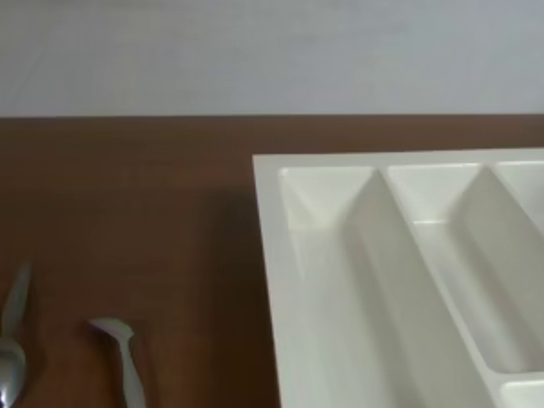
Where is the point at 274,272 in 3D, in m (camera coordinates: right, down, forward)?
(0.002, 0.037, 0.320)

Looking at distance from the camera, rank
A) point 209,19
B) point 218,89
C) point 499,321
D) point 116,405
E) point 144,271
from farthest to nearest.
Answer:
point 218,89
point 209,19
point 144,271
point 499,321
point 116,405

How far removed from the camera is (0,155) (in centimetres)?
53.7

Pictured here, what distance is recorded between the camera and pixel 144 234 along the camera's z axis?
0.435 m

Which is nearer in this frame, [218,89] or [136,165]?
[136,165]

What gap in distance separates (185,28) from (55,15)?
12.2 cm

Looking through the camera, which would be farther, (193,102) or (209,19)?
(193,102)

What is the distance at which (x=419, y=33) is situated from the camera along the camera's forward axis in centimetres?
58.7

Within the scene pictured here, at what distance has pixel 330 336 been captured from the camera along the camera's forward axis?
0.351 metres

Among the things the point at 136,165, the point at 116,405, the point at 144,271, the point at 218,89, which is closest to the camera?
the point at 116,405

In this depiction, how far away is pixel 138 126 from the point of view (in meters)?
0.596

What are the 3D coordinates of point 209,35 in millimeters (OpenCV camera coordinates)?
(-61, -165, 578)

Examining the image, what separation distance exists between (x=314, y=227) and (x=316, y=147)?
14.3cm

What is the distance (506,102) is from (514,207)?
0.274 metres

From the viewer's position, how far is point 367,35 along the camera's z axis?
585 millimetres

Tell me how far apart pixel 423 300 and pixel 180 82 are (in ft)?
1.196

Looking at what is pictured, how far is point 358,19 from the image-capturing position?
57.6 centimetres

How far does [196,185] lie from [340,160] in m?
0.131

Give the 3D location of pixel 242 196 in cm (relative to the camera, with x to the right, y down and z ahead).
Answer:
(-2.4, -0.6, 48.2)

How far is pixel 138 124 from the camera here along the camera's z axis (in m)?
0.600

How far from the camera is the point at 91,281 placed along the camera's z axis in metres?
0.389

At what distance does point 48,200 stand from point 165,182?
94mm

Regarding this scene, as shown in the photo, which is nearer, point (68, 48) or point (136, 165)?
point (136, 165)
